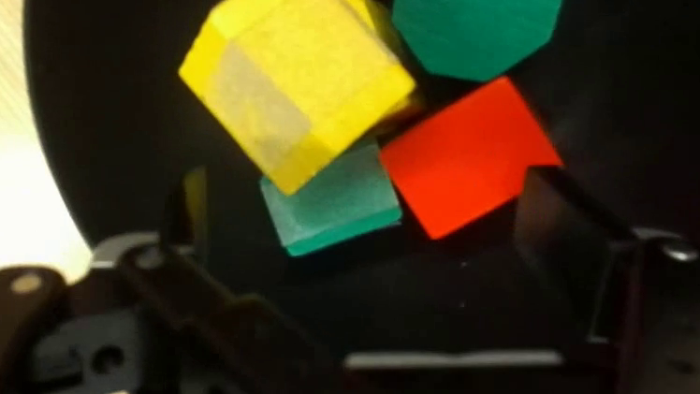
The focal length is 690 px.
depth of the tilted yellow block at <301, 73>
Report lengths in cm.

It's roughly 14.5 centimeters from the lens.

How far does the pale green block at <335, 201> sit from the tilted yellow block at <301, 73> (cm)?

4.4 centimeters

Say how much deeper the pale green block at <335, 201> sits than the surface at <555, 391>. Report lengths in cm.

Something like 8.5 centimeters.

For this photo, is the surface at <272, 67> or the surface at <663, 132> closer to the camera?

Should be the surface at <272, 67>.

